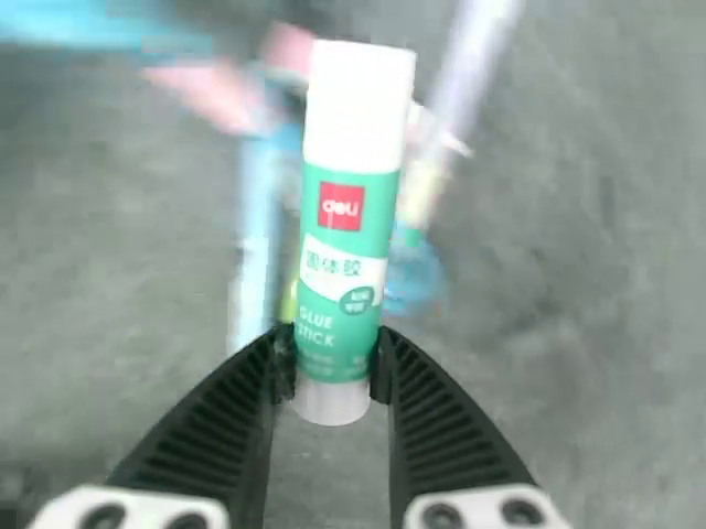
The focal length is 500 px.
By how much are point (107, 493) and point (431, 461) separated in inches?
2.05

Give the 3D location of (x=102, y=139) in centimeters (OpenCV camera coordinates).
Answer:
(-10.3, -5.0, 19.8)

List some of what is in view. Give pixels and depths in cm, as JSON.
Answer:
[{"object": "glue stick", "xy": [344, 209], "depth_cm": 10.8}, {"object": "grey table", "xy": [596, 222], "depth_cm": 22.7}]

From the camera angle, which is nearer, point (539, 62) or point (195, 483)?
point (195, 483)

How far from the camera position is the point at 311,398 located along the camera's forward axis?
0.130m

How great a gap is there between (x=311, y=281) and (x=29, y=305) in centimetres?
15.5

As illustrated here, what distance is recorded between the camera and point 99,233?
0.204 metres

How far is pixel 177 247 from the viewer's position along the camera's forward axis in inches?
8.21

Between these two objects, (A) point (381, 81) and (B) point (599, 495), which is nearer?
(A) point (381, 81)

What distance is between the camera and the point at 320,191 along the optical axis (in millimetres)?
108

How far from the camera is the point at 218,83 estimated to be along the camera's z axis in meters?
0.198

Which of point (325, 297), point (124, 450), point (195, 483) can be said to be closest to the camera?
point (195, 483)

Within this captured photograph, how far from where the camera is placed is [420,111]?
0.209 m

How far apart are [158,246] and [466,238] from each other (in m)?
0.132

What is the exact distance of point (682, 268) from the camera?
0.774 feet

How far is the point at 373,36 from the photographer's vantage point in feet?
0.662

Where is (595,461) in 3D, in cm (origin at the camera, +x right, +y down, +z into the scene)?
(11.6, 9.8, 25.0)

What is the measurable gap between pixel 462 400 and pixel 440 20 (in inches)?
6.41
